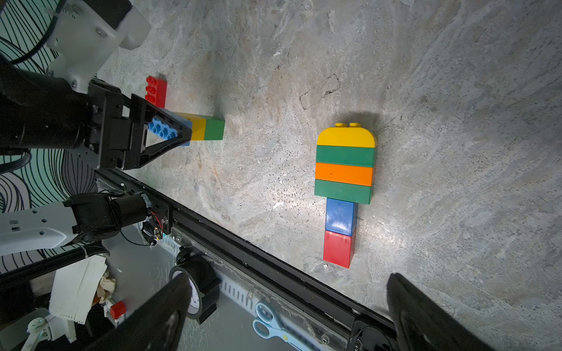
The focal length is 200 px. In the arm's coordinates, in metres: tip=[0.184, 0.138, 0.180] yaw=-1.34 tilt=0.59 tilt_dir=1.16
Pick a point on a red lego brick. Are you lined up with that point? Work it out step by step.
Red lego brick: at (338, 244)
Spot straight below the gripper: (349, 206)
Gap right in the picture ~ -0.011 m
Gap up in the picture ~ -0.046 m
Picture right, in the arm's axes = (cos(yaw), sin(yaw)) = (cos(-1.34), sin(-1.34)) = (0.229, -0.973)
Picture up, in the arm's axes = (-sin(yaw), cos(yaw)) = (0.973, 0.229)
Move = gap right * picture right + gap up * picture up = -0.011 * (0.229, -0.973) + (-0.046) * (0.973, 0.229) = (-0.047, 0.000) m
New position = tip + move = (0.184, 0.138) + (-0.047, 0.000) = (0.137, 0.138) m
Length of the move = sqrt((-0.047)**2 + 0.000**2) = 0.047 m
Lined up (within 0.02 m)? 0.047 >= 0.02, so no
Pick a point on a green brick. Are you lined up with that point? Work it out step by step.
Green brick: at (352, 193)
Spot straight below the gripper: (349, 206)
Gap right in the picture ~ 0.002 m
Gap up in the picture ~ 0.015 m
Picture right, in the arm's axes = (cos(yaw), sin(yaw)) = (cos(-1.34), sin(-1.34)) = (0.229, -0.973)
Picture up, in the arm's axes = (-sin(yaw), cos(yaw)) = (0.973, 0.229)
Move = gap right * picture right + gap up * picture up = 0.002 * (0.229, -0.973) + 0.015 * (0.973, 0.229) = (0.015, 0.001) m
New position = tip + move = (0.184, 0.138) + (0.015, 0.001) = (0.199, 0.139) m
Length of the move = sqrt(0.015**2 + 0.001**2) = 0.015 m
Lined up (within 0.02 m)? 0.015 < 0.02, so yes
